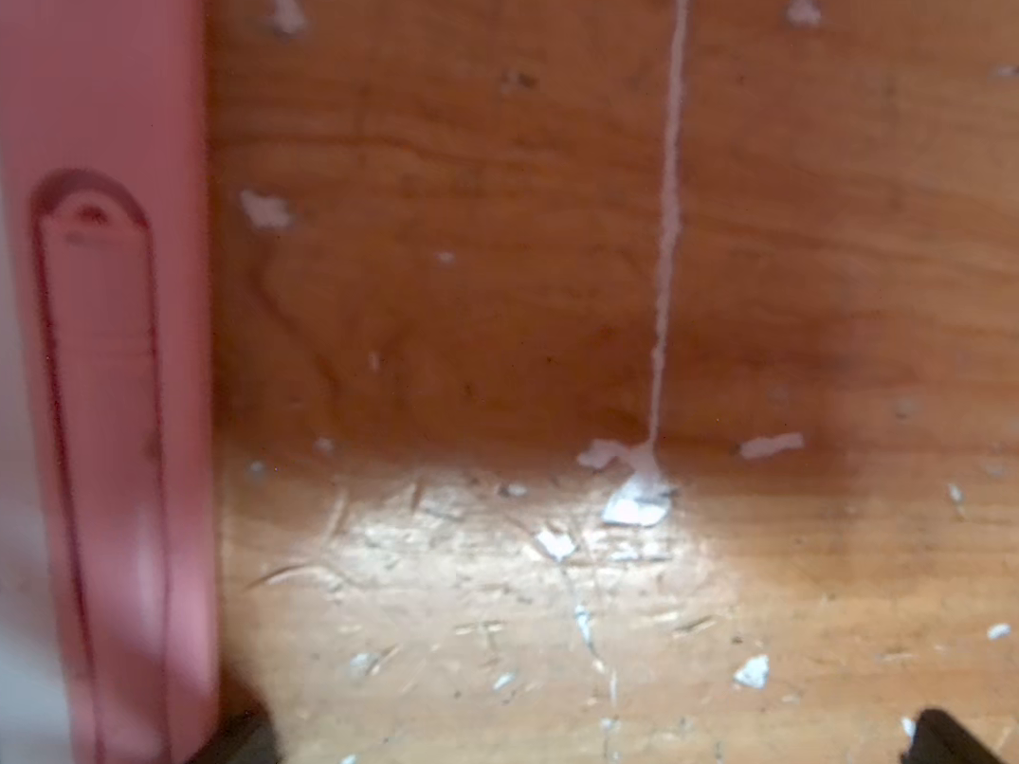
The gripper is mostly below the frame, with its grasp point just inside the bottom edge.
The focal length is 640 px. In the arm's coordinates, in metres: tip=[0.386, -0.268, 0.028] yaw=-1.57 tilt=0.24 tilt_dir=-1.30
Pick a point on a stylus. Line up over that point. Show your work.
Stylus: at (105, 474)
Where the gripper would land: (573, 700)
Error right in the picture ~ -0.054 m
Error up in the picture ~ 0.047 m
Picture right, in the arm's axes = (cos(yaw), sin(yaw)) = (cos(-1.57), sin(-1.57)) = (0.001, -1.000)
Picture up, in the arm's axes = (-sin(yaw), cos(yaw)) = (1.000, 0.001)
Move = error right * picture right + error up * picture up = -0.054 * (0.001, -1.000) + 0.047 * (1.000, 0.001) = (0.047, 0.054) m
Target = tip + move = (0.386, -0.268) + (0.047, 0.054) = (0.433, -0.214) m
Distance to move = sqrt(0.047**2 + 0.054**2) = 0.072 m
Lined up already (within 0.02 m)? 0.072 >= 0.02, so no
